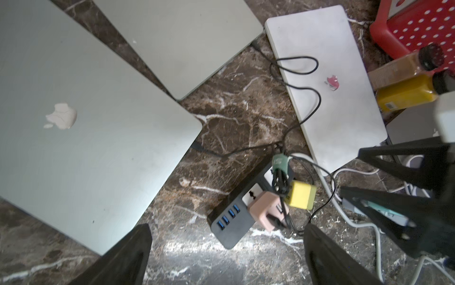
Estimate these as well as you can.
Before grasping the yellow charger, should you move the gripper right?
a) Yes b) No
a
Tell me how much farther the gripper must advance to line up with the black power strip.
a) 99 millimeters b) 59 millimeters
a
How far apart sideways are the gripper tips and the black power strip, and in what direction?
7 millimeters right
